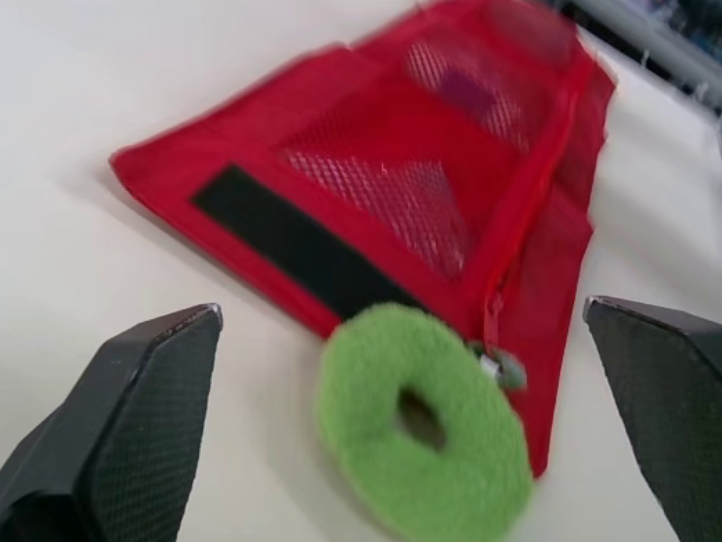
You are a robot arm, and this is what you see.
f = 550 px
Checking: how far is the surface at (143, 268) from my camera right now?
Roughly 16.2 centimeters from the viewpoint.
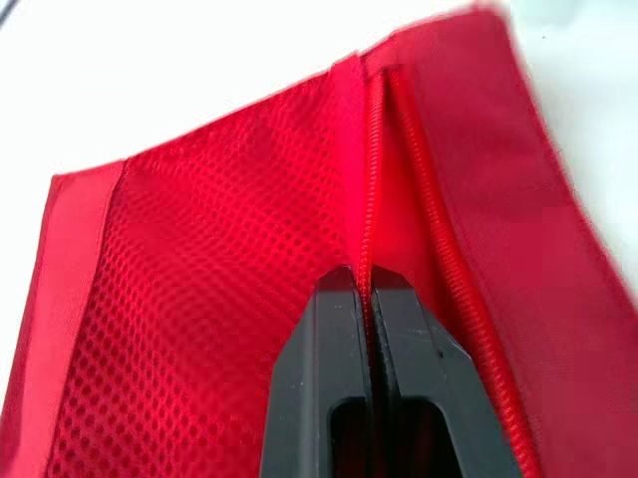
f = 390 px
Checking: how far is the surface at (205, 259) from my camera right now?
Roughly 11.7 centimeters from the viewpoint.
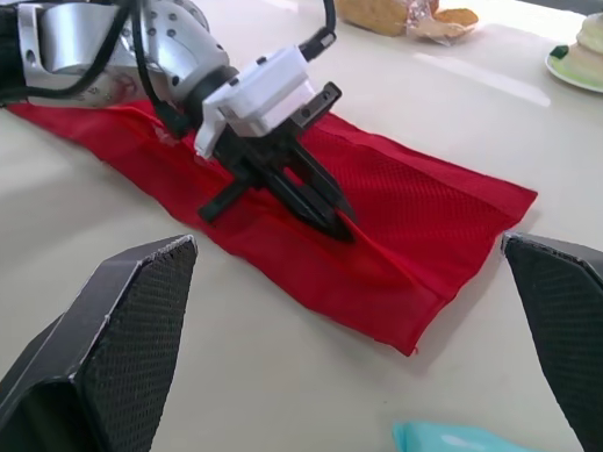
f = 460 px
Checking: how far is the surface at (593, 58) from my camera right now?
Roughly 47.3 centimeters from the viewpoint.
